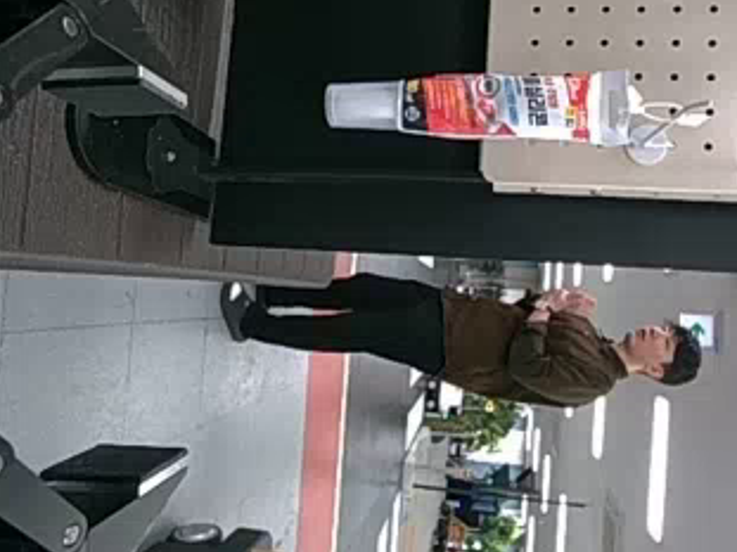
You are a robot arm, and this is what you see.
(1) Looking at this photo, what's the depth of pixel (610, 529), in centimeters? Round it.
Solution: ~425 cm
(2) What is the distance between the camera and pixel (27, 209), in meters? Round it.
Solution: ~0.35 m
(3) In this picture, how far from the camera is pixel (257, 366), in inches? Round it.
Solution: ~97 in
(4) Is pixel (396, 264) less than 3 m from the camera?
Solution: No
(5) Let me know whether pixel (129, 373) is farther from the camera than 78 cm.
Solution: Yes
